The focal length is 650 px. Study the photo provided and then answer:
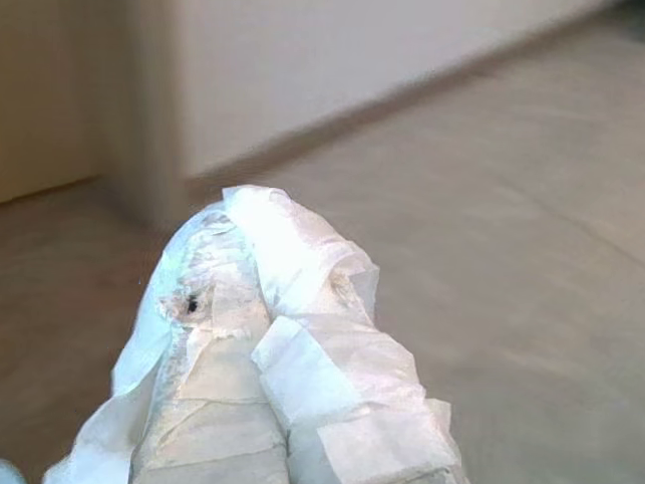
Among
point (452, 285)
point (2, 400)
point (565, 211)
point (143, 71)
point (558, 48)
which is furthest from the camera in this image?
point (558, 48)

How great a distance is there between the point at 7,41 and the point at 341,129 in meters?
0.78

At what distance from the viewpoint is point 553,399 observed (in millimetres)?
1062

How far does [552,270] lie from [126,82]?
0.84 m

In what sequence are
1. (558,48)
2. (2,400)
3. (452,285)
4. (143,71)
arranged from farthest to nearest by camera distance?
(558,48) > (452,285) > (143,71) > (2,400)

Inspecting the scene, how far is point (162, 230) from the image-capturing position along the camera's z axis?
124.2cm

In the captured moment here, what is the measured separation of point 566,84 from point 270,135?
80.6 cm

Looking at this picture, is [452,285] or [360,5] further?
[360,5]

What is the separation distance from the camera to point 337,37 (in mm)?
1432

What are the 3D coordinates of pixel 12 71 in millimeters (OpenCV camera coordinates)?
(-552, -306, 1089)

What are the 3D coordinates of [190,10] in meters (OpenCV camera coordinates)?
(-0.235, -0.405, 1.126)

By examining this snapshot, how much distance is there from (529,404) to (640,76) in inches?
45.04

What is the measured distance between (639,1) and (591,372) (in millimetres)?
1532

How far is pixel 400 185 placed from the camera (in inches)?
56.30

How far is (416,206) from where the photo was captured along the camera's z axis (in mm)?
1382

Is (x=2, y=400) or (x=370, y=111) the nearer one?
(x=2, y=400)

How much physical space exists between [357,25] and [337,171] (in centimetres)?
31.5

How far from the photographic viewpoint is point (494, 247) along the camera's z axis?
51.64 inches

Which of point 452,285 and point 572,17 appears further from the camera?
point 572,17

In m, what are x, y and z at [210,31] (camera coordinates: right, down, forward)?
(-0.210, -0.387, 1.188)

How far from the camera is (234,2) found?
119.0 cm

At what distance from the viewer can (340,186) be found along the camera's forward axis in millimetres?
1415

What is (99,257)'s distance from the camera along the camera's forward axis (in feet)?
3.92
